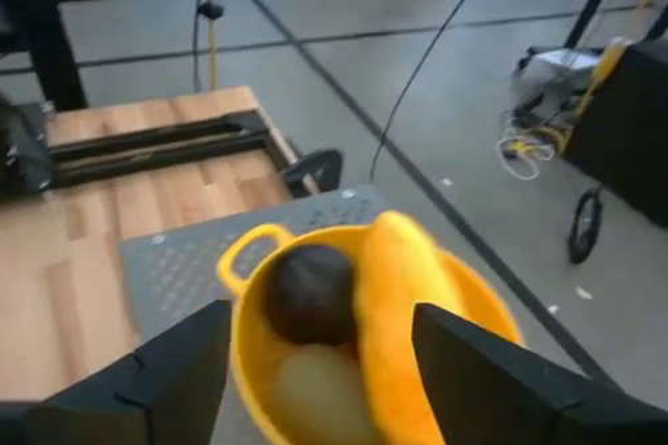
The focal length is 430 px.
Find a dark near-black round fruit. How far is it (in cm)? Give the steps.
Position in the image: (311, 297)
Opposite edges: (311, 243), (311, 342)
Apparent size = 342 − 243 = 99 px
Actual size ≈ 5.4 cm
Distance from the camera = focal length × actual size / apparent size = 430 × 5.4 / 99 = 23.5 cm
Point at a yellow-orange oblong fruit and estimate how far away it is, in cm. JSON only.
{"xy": [394, 314], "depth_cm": 18.5}
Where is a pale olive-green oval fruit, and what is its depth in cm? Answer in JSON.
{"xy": [327, 388], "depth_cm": 20.8}
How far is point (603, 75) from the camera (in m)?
2.106
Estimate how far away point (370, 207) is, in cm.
39.0
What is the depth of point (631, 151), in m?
1.939
